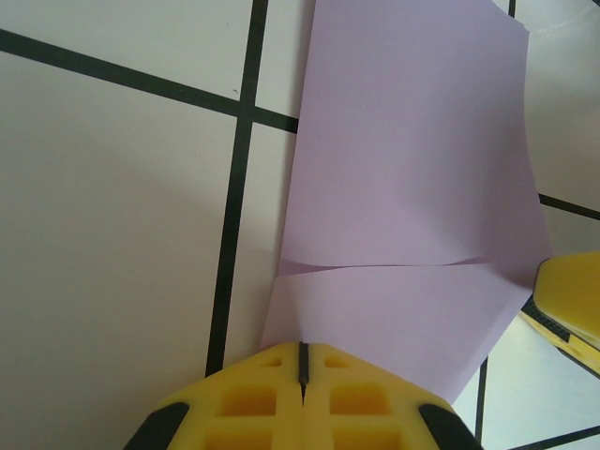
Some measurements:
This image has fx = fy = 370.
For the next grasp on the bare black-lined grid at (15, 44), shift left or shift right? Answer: Left.
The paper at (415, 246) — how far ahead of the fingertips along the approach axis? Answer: Around 3.2cm.
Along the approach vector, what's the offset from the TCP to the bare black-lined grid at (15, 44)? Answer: Around 0.7cm.
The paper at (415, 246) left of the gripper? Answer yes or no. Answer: No.
